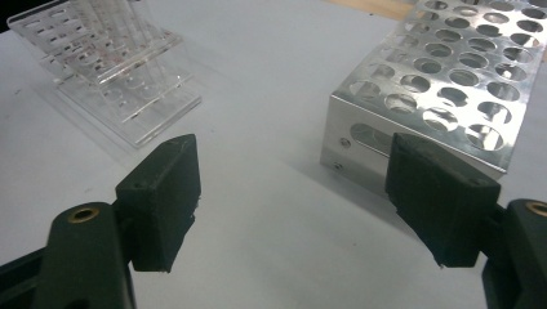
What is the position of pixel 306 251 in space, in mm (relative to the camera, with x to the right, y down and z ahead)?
(23, 65, 190)

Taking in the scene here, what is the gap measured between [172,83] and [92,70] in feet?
0.220

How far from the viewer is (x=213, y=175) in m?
0.231

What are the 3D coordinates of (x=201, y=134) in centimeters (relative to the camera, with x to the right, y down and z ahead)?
(-6.5, -1.9, 25.9)

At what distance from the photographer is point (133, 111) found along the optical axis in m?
0.235

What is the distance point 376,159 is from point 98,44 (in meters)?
0.238

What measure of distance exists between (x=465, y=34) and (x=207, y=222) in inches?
9.55

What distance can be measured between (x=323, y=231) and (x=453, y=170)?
5.23 inches

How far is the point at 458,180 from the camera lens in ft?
0.236

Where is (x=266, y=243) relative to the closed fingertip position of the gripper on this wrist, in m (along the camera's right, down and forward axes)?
(-0.013, 0.053, 0.082)

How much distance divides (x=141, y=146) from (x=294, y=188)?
0.145m

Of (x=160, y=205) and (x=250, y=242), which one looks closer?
(x=160, y=205)

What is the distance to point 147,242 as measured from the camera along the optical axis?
0.240 ft

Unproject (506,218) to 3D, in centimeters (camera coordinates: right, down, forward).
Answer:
(5.6, 1.5, 6.7)

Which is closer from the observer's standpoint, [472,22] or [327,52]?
[472,22]

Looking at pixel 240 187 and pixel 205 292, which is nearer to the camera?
pixel 205 292

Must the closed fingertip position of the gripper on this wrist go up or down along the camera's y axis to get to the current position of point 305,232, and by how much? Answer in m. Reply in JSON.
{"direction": "down", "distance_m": 0.046}

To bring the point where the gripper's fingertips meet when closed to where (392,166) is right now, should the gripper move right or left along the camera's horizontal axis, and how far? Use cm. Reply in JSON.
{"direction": "right", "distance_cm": 3.3}

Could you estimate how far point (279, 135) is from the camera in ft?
0.834

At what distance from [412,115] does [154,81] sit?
8.65 inches

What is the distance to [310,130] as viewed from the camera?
0.257 meters

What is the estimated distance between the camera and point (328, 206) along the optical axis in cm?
21.0

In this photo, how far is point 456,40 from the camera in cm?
21.1

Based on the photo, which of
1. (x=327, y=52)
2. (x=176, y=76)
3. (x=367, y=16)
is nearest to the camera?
(x=176, y=76)

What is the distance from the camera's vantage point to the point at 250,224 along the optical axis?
0.203m

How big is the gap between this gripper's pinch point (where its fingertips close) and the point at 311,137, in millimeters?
144

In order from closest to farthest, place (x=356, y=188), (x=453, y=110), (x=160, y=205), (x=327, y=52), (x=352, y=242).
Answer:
(x=160, y=205) → (x=453, y=110) → (x=352, y=242) → (x=356, y=188) → (x=327, y=52)
